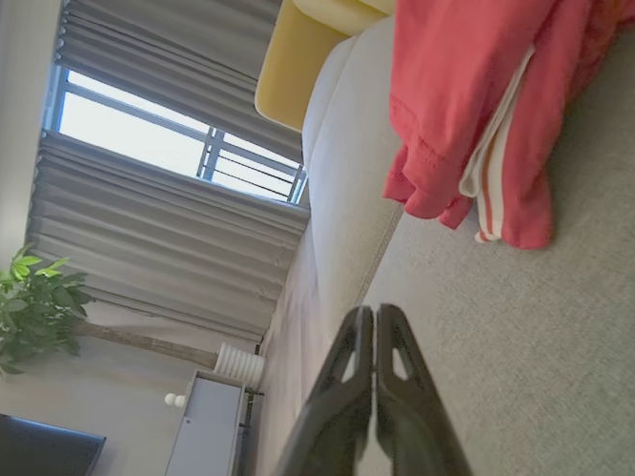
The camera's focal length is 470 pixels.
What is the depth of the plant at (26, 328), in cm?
311.9
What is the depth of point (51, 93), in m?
3.282
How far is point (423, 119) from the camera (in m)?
0.219
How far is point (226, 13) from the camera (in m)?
3.181
